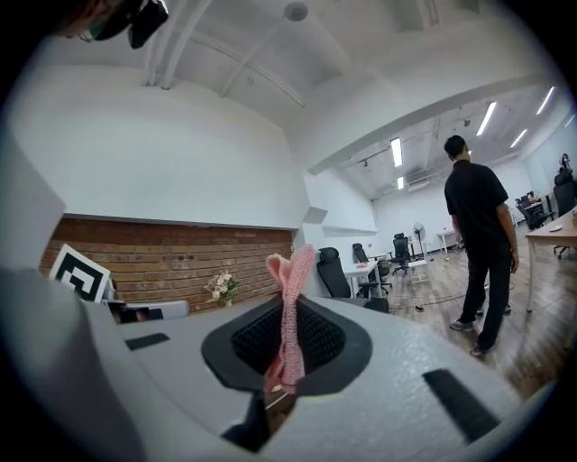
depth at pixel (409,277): 2.681 m
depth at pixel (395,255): 3.688 m
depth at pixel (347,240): 2.856 m
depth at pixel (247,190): 1.178 m
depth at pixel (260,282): 1.176 m
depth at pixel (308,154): 1.622 m
